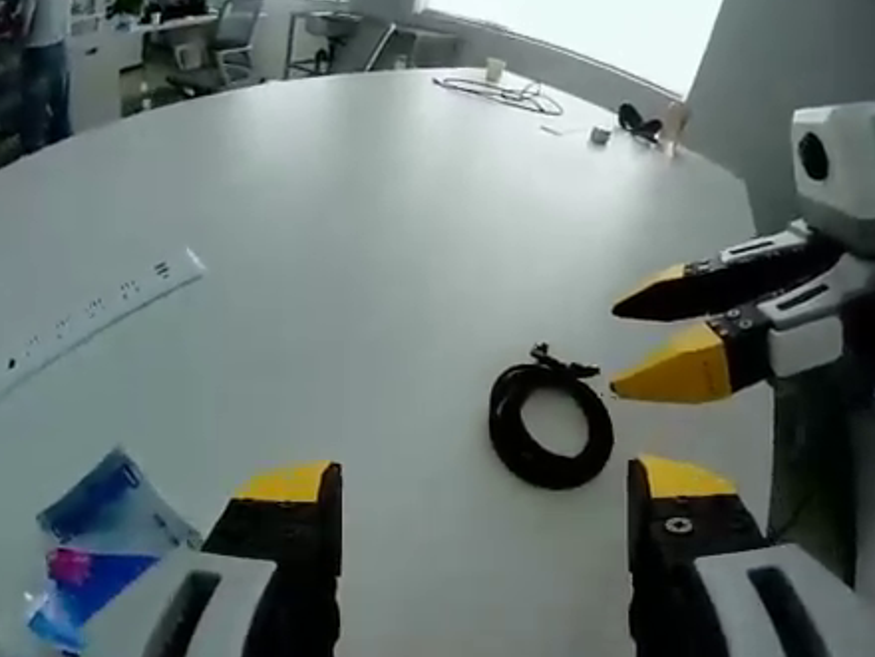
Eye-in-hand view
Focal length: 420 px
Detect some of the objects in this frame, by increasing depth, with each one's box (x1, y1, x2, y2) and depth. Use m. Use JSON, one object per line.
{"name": "black cable", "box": [489, 344, 614, 490], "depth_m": 0.282}
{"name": "gray office chair", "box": [328, 18, 459, 74], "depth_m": 1.177}
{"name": "black cable", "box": [432, 78, 563, 117], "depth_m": 1.321}

